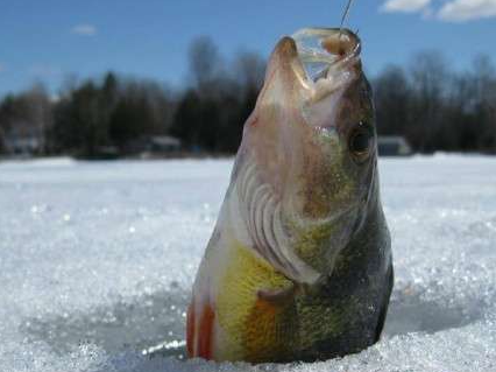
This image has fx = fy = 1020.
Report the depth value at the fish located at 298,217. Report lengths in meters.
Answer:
Around 0.369 m.
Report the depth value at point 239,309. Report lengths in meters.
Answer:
Around 0.385 m.
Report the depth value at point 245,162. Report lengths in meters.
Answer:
Around 0.377 m.
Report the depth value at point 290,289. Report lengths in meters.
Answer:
Around 0.379 m.
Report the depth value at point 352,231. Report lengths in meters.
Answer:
Around 0.385 m.
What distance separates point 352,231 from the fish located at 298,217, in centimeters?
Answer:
Around 2.6 cm.
